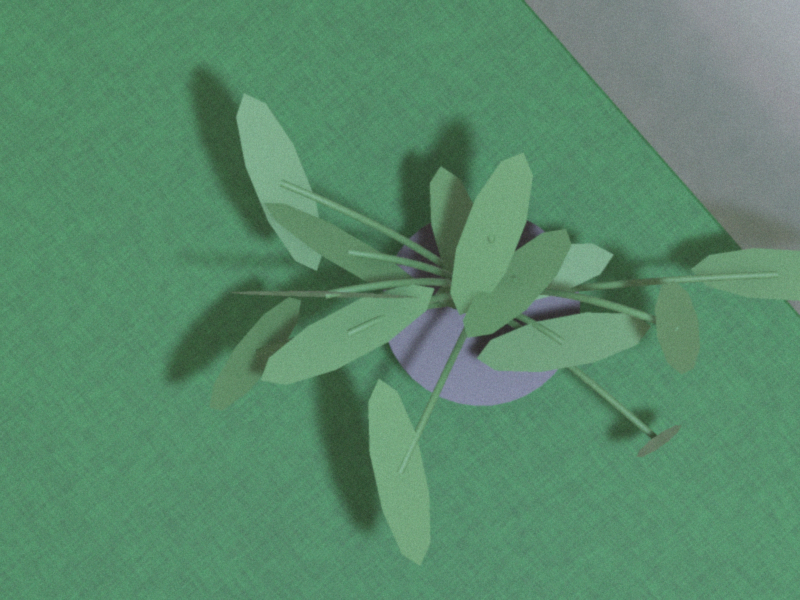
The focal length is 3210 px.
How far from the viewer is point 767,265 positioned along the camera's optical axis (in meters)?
1.797

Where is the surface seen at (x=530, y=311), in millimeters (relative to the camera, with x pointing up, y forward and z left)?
(-7, 1917, -78)

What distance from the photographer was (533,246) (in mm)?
1684

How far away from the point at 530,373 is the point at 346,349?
0.932ft

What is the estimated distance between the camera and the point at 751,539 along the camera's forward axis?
6.601ft

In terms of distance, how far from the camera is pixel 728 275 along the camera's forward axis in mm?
1793

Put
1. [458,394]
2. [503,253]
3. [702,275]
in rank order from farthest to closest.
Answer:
[458,394] → [702,275] → [503,253]

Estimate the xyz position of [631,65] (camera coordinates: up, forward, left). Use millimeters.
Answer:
(177, 2421, -175)

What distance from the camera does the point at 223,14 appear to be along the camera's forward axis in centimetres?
204.1

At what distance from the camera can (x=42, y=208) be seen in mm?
2030

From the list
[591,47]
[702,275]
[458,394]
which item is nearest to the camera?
[702,275]

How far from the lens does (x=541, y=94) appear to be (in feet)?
6.683

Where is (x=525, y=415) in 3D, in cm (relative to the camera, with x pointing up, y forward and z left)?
(-7.3, 201.9, -7.9)

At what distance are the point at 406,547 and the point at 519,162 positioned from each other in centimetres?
20.9

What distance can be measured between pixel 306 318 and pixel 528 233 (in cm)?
17.8

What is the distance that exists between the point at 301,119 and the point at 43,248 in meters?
0.182

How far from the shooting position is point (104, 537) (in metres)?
2.011

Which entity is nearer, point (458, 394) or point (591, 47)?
point (458, 394)

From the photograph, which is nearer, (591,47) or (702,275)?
(702,275)

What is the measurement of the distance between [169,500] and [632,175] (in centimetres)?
35.7

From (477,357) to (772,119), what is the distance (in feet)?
1.085

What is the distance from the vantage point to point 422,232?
1921mm
